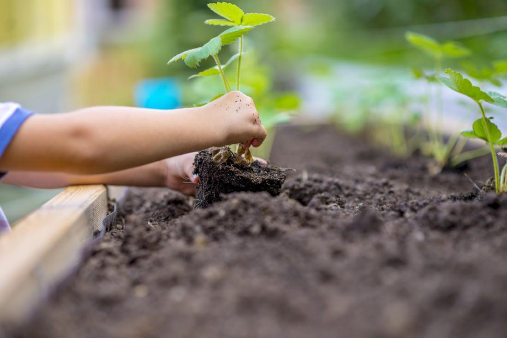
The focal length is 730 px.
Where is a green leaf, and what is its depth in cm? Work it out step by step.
Position in the image: (436, 46)
Edges: (405, 38), (469, 55)
Size in the image = sqrt((469 - 405)^2 + (55 - 38)^2) = 66 px
Real size: about 9.2 cm
Depth = focal length * real size / size in the image = 730 * 9.2 / 66 = 101.8 cm
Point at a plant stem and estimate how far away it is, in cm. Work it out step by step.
Position in the image: (491, 150)
Edges: (480, 102), (499, 193)
Size in the image = sqrt((499 - 480)^2 + (193 - 102)^2) = 93 px
Real size: about 10.4 cm
Depth = focal length * real size / size in the image = 730 * 10.4 / 93 = 81.6 cm
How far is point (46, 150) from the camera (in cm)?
68.4
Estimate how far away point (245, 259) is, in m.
0.63
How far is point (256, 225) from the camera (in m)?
0.69
